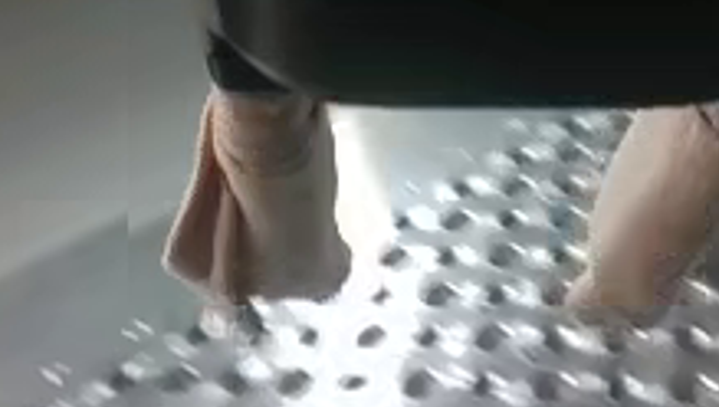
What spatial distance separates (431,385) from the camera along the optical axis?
215mm

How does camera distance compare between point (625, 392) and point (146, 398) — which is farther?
point (146, 398)

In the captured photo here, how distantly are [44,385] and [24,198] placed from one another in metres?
0.09

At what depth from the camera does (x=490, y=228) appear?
0.829ft

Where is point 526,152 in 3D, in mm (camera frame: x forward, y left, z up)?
(276, -47, 14)

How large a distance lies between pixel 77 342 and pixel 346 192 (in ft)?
0.27

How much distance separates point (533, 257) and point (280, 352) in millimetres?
65

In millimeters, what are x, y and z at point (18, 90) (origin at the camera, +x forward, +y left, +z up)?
(367, 122, 41)

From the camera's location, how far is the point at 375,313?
23.6 centimetres

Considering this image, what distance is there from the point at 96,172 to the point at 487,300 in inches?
5.51

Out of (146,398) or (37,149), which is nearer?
(146,398)

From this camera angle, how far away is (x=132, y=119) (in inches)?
13.15

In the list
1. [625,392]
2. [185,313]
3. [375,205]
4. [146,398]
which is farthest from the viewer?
[375,205]

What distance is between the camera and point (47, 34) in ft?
1.32

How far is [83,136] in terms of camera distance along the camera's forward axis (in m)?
0.33

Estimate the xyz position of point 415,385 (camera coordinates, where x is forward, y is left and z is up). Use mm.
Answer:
(216, -12, -40)

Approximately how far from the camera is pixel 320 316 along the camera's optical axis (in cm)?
23.9

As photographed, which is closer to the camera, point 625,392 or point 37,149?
point 625,392

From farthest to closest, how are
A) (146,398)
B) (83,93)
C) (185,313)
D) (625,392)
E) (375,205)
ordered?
(83,93) > (375,205) > (185,313) > (146,398) > (625,392)

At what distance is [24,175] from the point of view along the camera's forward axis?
31.8 cm

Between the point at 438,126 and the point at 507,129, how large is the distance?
2.1 cm

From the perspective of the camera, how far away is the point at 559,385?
0.21 m
